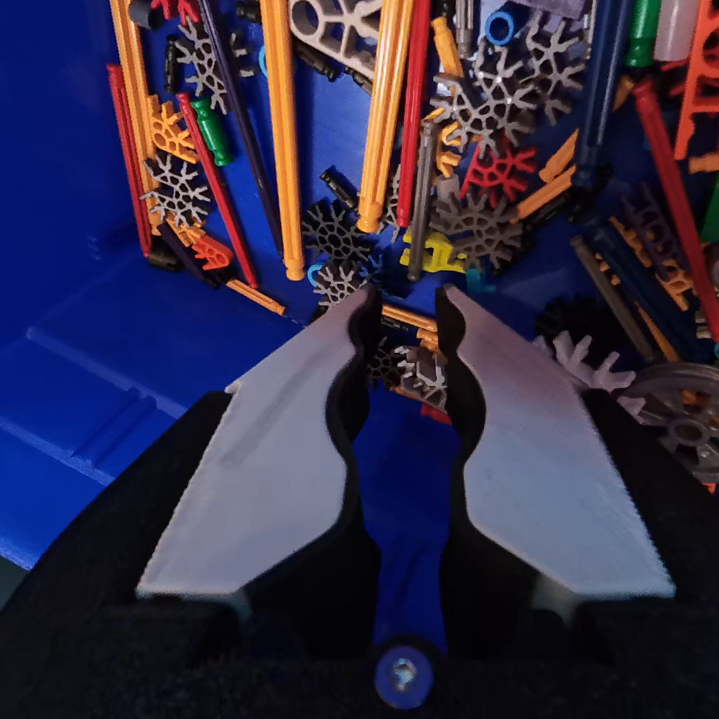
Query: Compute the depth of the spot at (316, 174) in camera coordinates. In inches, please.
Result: 6 inches
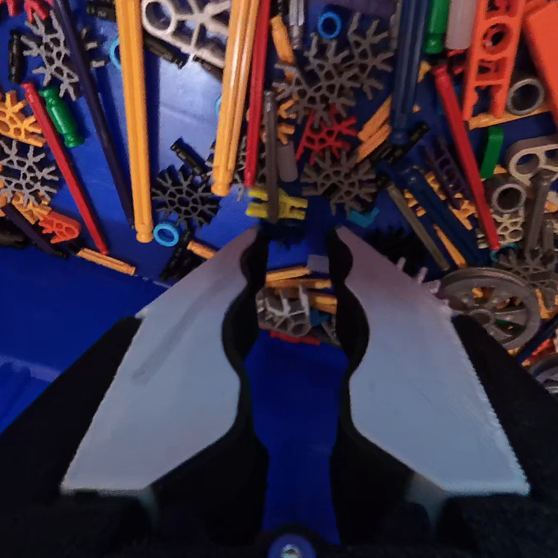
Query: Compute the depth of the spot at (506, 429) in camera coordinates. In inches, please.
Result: 3 inches
